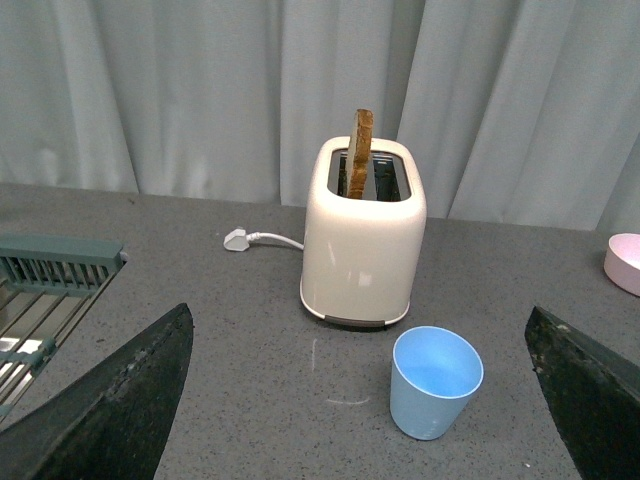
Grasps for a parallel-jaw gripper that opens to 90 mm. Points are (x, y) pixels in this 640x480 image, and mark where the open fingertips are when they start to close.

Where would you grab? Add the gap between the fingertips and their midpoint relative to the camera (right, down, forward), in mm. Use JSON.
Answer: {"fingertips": [[384, 359], [481, 399]], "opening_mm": 90, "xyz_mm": [102, 121, 363]}

